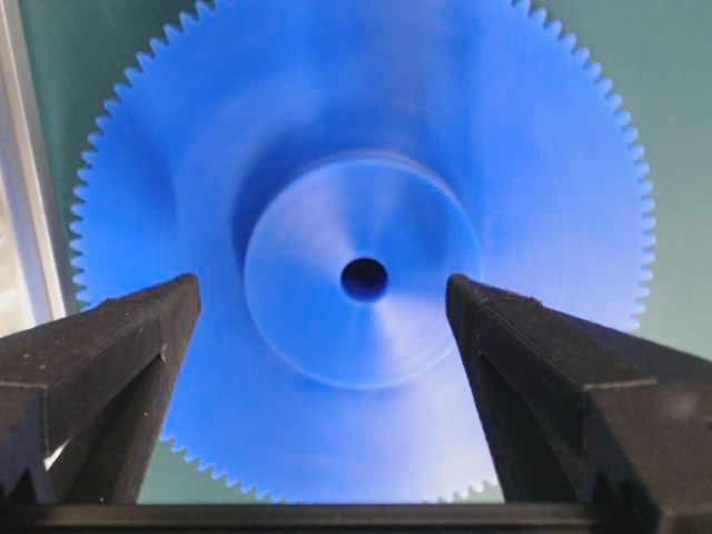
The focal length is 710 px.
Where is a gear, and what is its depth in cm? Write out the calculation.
Pixel: (367, 146)
Edge pixels: (80, 250), (649, 250)
Apparent size = 649 - 80 = 569 px
Physical size ≈ 15.5 cm
Distance = focal length · physical size / apparent size = 710 · 15.5 / 569 = 19.3 cm
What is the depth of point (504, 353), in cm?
12.7
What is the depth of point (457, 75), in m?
0.180
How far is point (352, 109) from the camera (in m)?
0.180
